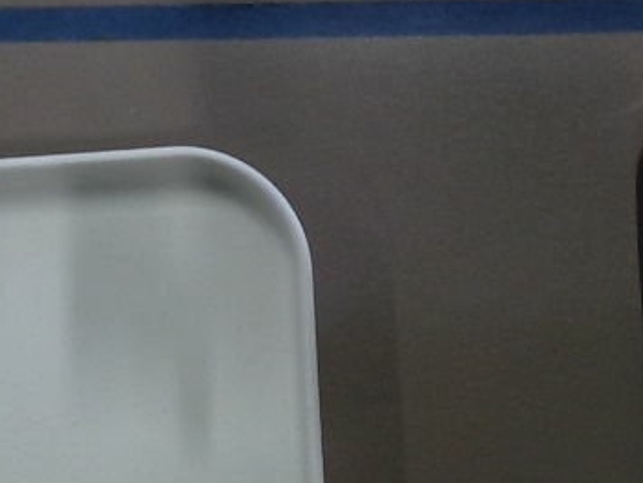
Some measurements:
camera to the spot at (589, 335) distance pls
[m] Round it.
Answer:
0.22 m.
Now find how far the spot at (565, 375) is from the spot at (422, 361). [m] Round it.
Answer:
Close to 0.04 m.
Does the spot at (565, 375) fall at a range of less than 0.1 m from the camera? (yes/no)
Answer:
no
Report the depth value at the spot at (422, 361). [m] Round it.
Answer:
Its depth is about 0.23 m.
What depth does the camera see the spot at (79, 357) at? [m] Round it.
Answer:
It's roughly 0.23 m from the lens.
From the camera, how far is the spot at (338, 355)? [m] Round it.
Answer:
Somewhere near 0.23 m.
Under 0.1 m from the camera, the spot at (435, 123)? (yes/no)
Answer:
no
